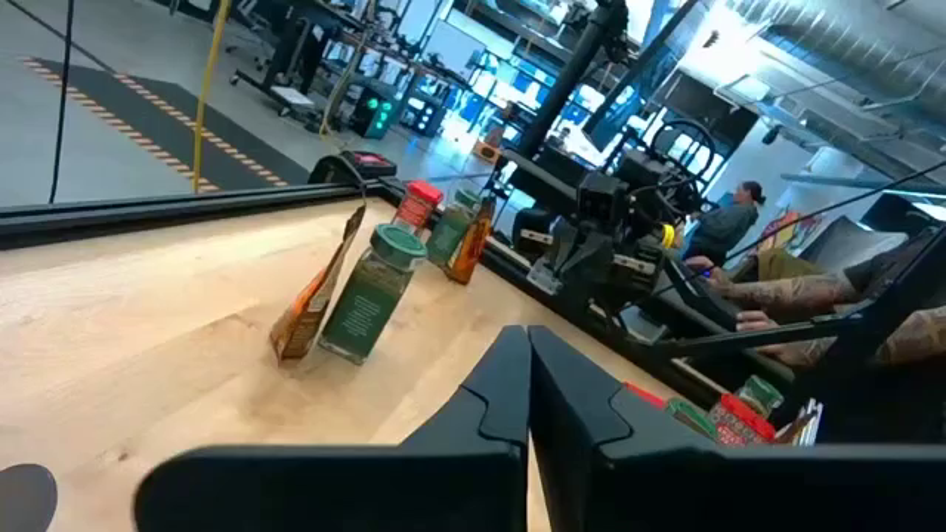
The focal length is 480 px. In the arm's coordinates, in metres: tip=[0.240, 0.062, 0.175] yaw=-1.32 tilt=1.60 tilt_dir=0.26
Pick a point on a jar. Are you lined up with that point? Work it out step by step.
Jar: at (367, 294)
Going straight down, the gripper lands: below the picture
Error right in the picture ≈ -0.043 m
Error up in the picture ≈ 0.250 m
Picture right, in the arm's axes = (cos(yaw), sin(yaw)) = (cos(-1.32), sin(-1.32)) = (0.248, -0.969)
Picture up, in the arm's axes = (-sin(yaw), cos(yaw)) = (0.969, 0.248)
Move = error right × picture right + error up × picture up = -0.043 × (0.248, -0.969) + 0.250 × (0.969, 0.248) = (0.232, 0.104) m
Target = tip + move = (0.240, 0.062) + (0.232, 0.104) = (0.472, 0.166) m
Length of the move = √(0.232² + 0.104²) = 0.254 m
Lined up (within 0.02 m)? 0.254 ≥ 0.02, so no
